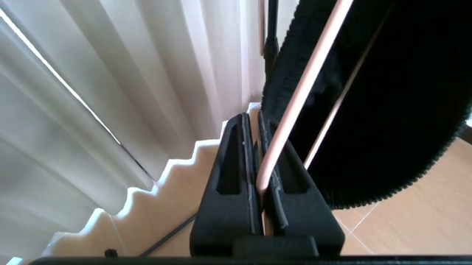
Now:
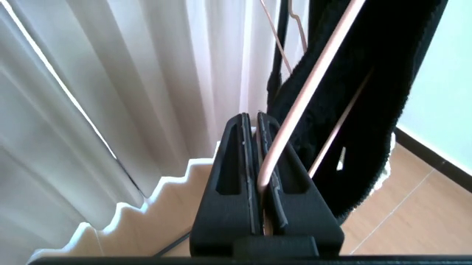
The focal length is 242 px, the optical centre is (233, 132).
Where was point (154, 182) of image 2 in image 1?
[162, 166]
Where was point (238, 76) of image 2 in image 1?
[238, 53]
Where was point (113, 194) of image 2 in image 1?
[123, 180]
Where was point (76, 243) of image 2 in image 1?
[92, 227]
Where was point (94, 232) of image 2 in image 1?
[108, 216]
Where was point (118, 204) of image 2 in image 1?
[129, 189]
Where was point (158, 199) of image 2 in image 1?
[168, 181]
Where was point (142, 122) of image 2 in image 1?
[144, 107]
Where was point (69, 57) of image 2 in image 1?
[61, 45]
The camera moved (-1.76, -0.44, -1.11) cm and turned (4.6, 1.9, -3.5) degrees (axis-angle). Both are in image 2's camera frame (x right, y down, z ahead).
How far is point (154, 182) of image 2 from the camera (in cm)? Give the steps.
Same point in image 1: (162, 166)
Lens distortion: small
Corrected for the turn = (162, 166) rotated by (-4.6, -1.9, 3.5) degrees = (150, 182)
Shift in x = 150 - 154 = -4 px, too small to triangulate
Depth by eye ≈ 120.1 cm
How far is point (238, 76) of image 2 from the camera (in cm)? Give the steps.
Same point in image 1: (238, 53)
Lens distortion: small
Corrected for the turn = (238, 53) rotated by (-4.6, -1.9, 3.5) degrees = (234, 74)
Shift in x = 234 - 238 = -4 px, too small to triangulate
Depth by eye ≈ 97.7 cm
